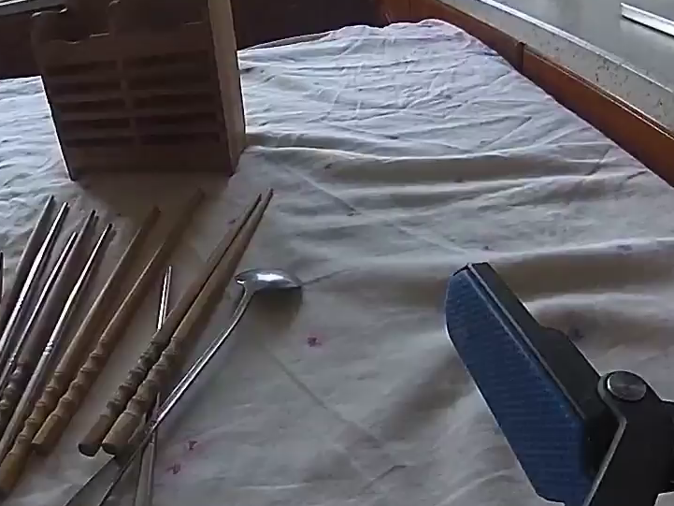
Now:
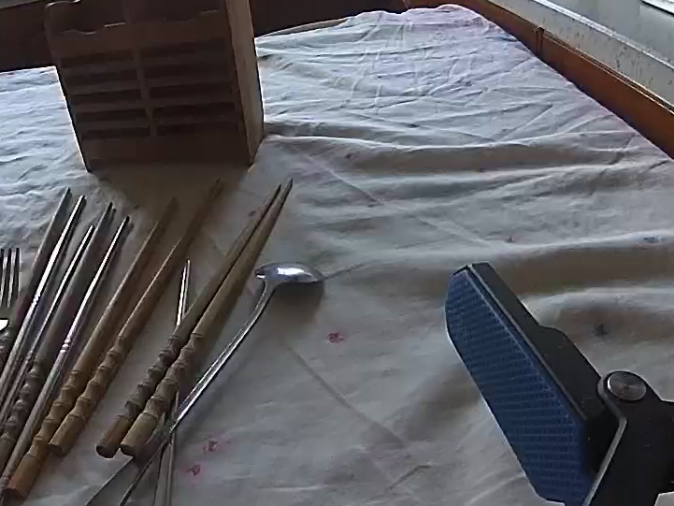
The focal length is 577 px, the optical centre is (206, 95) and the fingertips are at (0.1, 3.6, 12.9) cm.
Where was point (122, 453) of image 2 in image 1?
[104, 451]
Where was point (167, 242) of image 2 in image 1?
[149, 249]
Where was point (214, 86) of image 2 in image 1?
[197, 97]
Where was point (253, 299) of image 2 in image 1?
[233, 304]
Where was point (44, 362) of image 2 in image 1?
[27, 363]
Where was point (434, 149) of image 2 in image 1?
[413, 160]
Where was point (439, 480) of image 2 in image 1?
[415, 479]
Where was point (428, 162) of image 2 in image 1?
[408, 172]
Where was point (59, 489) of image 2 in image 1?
[41, 487]
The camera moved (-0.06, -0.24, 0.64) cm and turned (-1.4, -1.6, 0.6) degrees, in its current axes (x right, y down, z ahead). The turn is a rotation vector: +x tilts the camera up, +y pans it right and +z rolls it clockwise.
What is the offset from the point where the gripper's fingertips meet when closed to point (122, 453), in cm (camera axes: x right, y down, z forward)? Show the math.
Same point in image 1: (104, 451)
Lens distortion: too large to triangulate
Depth ≈ 17.6 cm
Right of the camera ≈ -3.0 cm
Down from the camera ≈ 12.8 cm
Offset = (right, down, depth) − fingertips = (-3.0, 12.8, 17.6) − (0.1, 3.6, 12.9) = (-3.1, 9.2, 4.7) cm
Would the fingertips close on that exact spot? no
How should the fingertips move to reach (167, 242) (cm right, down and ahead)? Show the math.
Same point in image 1: (149, 249)
Lens distortion: small
Without the rotation = (149, 249) rotated by (1.4, 1.6, -0.6) degrees = (167, 234)
Parallax in y = 234 − 242 = -8 px, too small to triangulate
Depth ≈ 32.5 cm
Right of the camera ≈ -2.2 cm
Down from the camera ≈ 8.5 cm
Offset = (right, down, depth) − fingertips = (-2.2, 8.5, 32.5) − (0.1, 3.6, 12.9) = (-2.3, 4.9, 19.6) cm
Would the fingertips close on that exact spot? no
